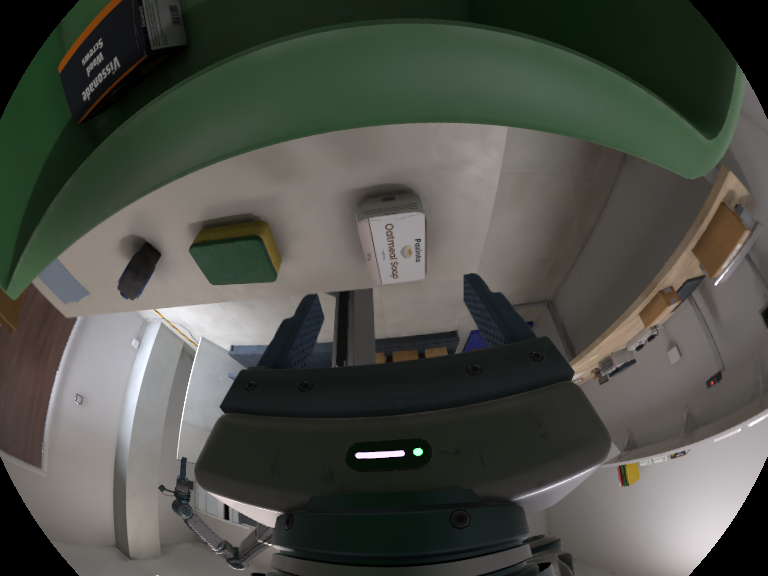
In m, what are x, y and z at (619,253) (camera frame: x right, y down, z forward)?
(1.560, -0.228, 1.147)

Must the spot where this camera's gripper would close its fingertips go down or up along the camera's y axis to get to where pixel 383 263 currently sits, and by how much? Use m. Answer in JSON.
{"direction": "up", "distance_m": 0.030}

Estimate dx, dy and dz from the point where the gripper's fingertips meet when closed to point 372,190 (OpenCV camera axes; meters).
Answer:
(-0.016, -0.096, 0.057)

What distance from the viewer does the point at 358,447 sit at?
4.9cm

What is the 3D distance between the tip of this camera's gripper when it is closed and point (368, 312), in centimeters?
91.5

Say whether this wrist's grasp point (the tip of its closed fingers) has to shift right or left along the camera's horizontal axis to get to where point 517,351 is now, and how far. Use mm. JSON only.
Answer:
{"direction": "right", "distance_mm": 37}

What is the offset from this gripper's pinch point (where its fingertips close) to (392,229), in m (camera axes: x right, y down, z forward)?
(0.003, -0.057, 0.054)

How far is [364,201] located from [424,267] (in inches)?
3.57

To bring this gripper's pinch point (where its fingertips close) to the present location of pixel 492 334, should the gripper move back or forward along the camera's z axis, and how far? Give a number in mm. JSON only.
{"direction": "back", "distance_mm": 54}

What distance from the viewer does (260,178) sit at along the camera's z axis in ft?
0.650

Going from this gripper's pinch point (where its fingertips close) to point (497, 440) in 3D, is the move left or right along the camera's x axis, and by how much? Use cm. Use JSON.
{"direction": "right", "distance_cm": 2.0}

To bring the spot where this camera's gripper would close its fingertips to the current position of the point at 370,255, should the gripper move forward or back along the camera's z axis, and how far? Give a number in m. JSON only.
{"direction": "forward", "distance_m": 0.077}

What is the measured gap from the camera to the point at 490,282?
179.5 cm

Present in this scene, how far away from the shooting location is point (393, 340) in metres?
2.343

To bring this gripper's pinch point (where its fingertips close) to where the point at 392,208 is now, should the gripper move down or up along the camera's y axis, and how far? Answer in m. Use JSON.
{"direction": "up", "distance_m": 0.075}

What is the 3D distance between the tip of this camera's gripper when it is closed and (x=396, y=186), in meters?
0.114

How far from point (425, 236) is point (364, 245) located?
57mm

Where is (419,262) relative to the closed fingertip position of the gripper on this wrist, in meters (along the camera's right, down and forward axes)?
(0.031, -0.032, 0.088)

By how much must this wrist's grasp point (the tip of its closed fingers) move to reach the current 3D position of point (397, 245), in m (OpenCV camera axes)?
(0.008, -0.046, 0.069)

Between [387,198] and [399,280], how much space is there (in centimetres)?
9.1
